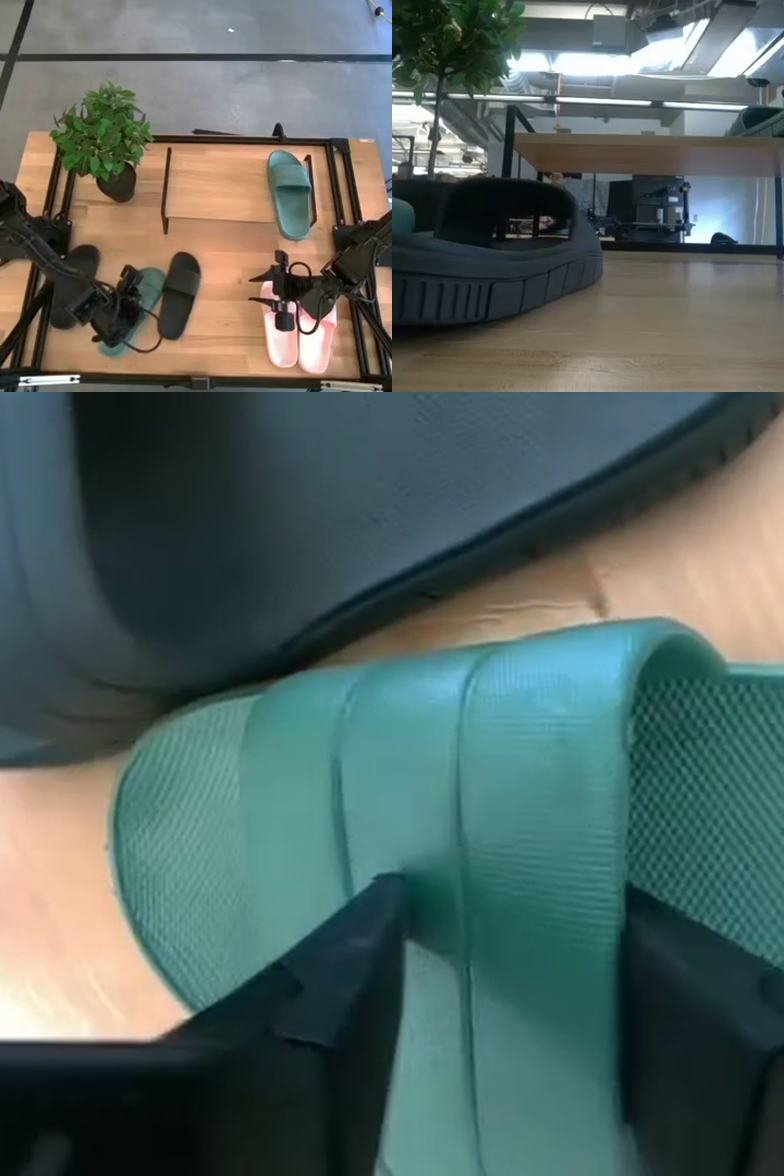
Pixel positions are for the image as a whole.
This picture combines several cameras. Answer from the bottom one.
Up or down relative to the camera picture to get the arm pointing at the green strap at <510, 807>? Shift up, then it points at the green strap at <510, 807>.
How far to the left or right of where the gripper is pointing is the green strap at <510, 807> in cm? Roughly 0.2 cm to the right.
